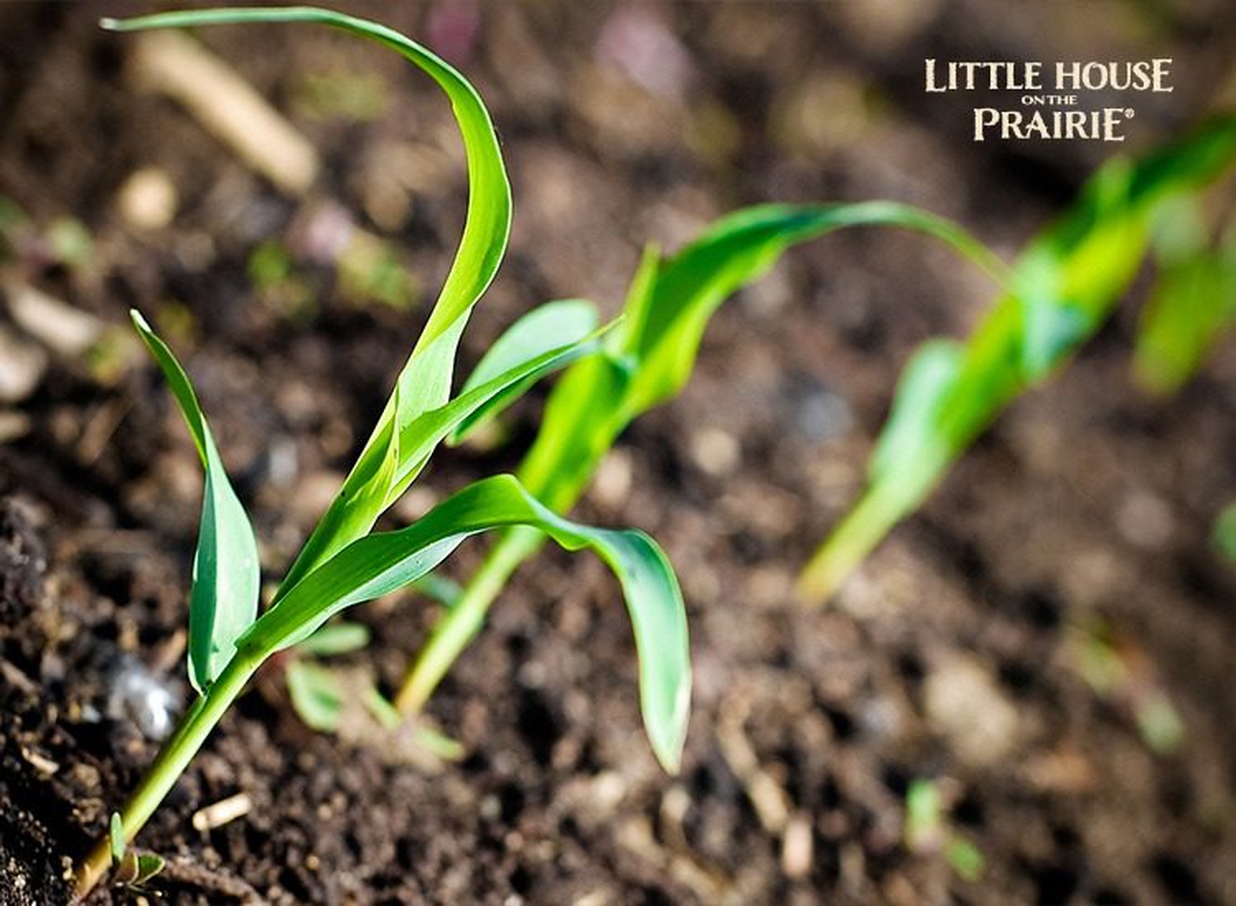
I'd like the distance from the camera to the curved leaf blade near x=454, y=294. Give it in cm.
about 24.1 centimeters

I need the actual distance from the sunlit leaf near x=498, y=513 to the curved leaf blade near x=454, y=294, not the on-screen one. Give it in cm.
about 3.2 centimeters

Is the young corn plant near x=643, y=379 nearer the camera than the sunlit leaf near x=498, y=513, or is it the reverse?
the sunlit leaf

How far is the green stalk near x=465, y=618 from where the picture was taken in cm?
about 29.9 centimeters

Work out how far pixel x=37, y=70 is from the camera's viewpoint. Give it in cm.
about 38.9 centimeters

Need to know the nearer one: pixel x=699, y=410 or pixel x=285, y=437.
pixel x=285, y=437

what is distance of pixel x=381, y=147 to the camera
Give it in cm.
about 42.7 centimeters

